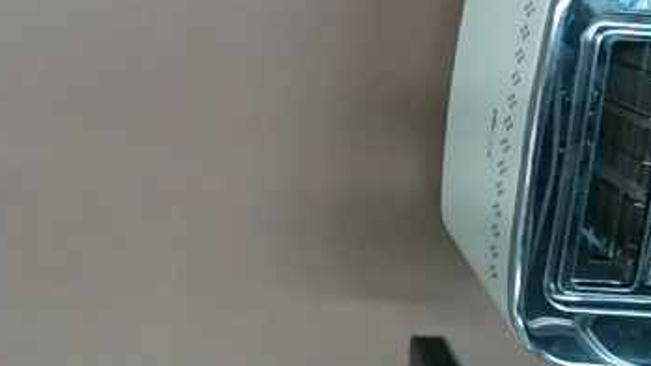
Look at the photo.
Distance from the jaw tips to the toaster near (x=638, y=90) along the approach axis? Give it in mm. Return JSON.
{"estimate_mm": 229}
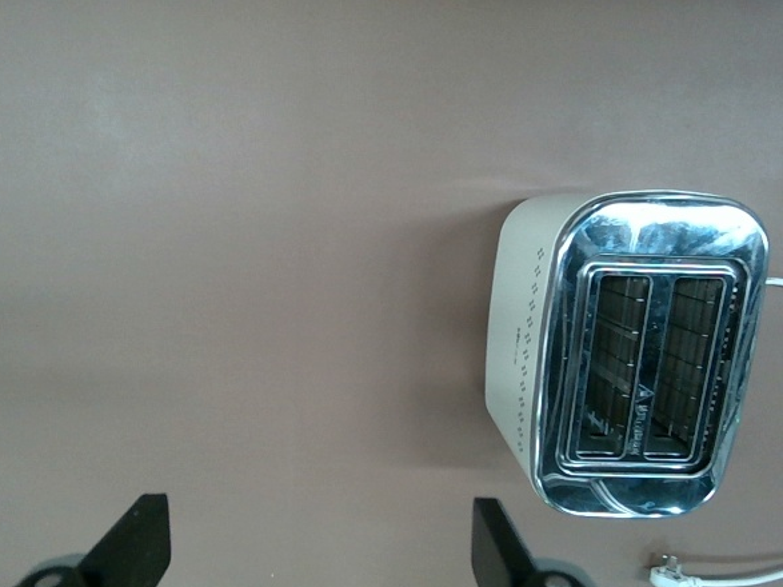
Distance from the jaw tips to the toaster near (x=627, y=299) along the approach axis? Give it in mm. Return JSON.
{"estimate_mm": 212}
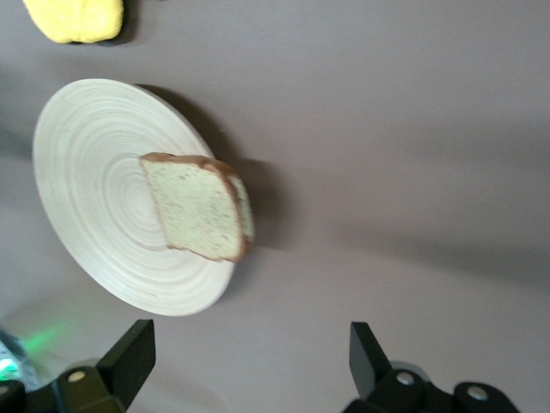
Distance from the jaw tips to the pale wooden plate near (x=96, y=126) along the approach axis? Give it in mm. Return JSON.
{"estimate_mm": 239}
